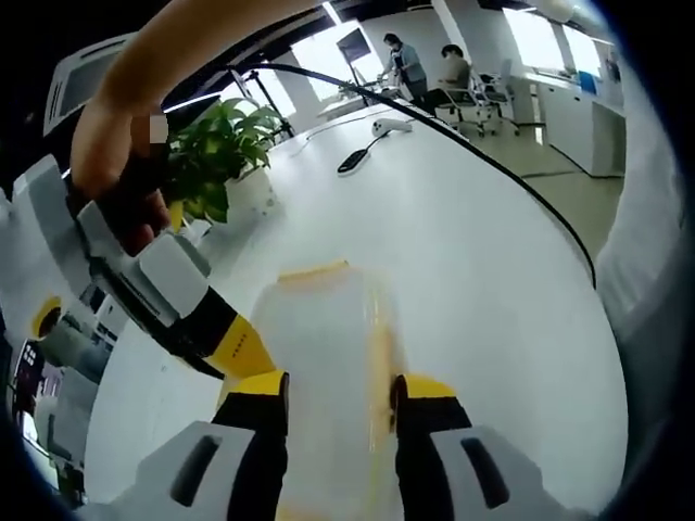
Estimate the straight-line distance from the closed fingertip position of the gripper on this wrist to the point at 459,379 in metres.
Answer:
0.101

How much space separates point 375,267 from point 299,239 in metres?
0.165

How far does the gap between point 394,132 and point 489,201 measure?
0.479 meters

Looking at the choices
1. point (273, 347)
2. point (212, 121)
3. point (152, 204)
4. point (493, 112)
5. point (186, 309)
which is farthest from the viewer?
point (493, 112)

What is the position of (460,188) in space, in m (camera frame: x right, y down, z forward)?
(0.177, -0.122, 0.298)

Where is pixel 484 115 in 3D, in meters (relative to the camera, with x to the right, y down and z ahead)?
(1.877, -2.042, 2.095)

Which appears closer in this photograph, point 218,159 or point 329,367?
point 329,367

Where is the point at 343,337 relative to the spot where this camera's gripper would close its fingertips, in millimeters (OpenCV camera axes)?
(3, 15, 91)

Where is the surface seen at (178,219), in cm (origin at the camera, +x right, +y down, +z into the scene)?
(-31.6, -9.5, 35.1)

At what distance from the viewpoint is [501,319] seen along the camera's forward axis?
16.0 cm

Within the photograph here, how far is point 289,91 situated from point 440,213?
4829 millimetres

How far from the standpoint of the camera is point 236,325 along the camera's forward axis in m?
0.093

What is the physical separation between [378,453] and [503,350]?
4.92 inches

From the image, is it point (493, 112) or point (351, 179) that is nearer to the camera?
point (351, 179)

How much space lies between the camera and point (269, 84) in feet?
10.946

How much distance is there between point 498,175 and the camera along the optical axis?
28.3 cm

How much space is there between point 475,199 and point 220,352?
32.8 cm

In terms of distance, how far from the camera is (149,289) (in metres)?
0.066

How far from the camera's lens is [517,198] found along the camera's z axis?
9.32 inches

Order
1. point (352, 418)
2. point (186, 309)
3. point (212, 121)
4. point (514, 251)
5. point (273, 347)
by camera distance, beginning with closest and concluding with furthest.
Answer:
point (186, 309)
point (352, 418)
point (514, 251)
point (273, 347)
point (212, 121)

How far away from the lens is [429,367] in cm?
16.4

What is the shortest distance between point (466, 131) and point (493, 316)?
3.025 metres

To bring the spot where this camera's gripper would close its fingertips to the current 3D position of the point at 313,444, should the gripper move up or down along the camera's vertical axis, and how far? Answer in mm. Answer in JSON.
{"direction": "down", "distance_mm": 89}

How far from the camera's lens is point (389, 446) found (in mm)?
128

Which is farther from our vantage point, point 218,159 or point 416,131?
point 416,131

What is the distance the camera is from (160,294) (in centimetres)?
6.9

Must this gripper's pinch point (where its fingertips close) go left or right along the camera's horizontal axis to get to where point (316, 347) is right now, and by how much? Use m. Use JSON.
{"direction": "left", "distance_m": 0.024}
